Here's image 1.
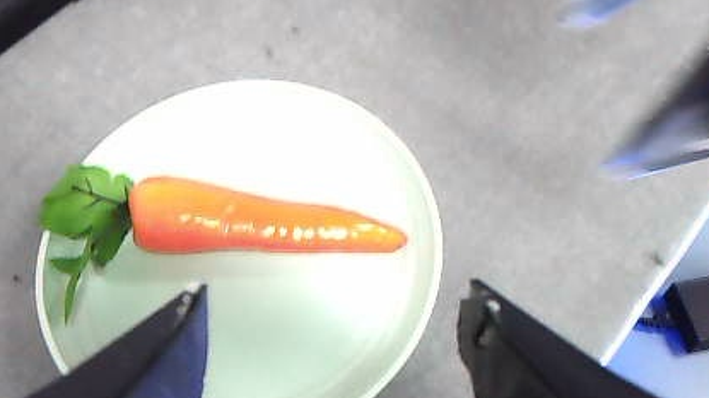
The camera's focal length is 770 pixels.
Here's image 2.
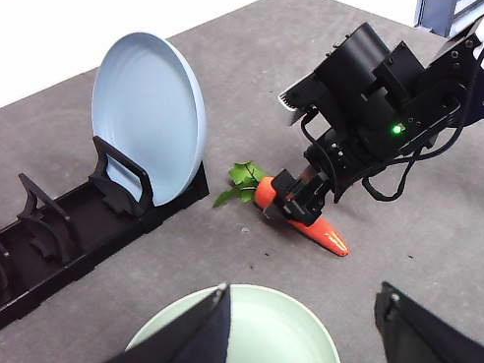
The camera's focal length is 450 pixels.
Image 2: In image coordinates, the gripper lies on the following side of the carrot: left.
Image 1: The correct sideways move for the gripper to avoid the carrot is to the right.
